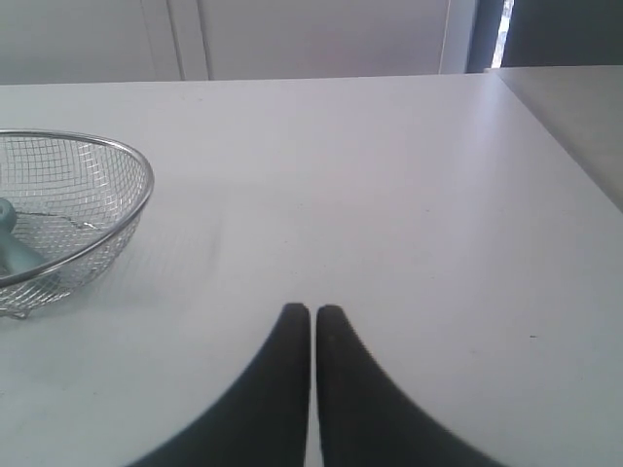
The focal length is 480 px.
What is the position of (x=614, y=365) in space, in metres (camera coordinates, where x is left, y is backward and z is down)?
(-0.183, -0.291, 0.092)

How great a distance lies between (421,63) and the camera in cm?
116.8

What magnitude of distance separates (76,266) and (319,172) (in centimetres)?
24.5

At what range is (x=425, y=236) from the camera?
1.306 ft

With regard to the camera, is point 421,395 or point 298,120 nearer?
point 421,395

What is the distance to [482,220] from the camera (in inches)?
16.27

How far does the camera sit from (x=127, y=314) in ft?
1.118

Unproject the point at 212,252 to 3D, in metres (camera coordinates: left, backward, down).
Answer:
(0.080, -0.393, 0.032)

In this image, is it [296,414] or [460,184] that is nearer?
[296,414]

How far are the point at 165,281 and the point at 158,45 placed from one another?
885 mm

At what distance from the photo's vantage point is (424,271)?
364 millimetres

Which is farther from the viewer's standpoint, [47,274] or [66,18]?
[66,18]

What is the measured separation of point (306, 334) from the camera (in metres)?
0.099

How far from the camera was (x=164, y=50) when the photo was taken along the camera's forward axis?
110.8 centimetres

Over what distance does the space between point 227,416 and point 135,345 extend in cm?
27.3

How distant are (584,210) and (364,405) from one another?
0.415 meters

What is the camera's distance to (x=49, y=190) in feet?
1.444

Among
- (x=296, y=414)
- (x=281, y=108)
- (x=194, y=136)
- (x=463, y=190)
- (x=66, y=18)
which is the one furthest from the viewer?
(x=66, y=18)

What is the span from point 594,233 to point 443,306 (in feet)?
0.517

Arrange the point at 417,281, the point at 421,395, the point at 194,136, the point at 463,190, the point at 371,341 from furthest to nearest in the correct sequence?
the point at 194,136, the point at 463,190, the point at 417,281, the point at 371,341, the point at 421,395

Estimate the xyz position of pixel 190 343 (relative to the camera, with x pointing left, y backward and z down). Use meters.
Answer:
(0.079, -0.318, 0.086)

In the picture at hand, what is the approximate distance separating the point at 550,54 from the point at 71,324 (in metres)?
1.049

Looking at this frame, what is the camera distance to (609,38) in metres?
0.933
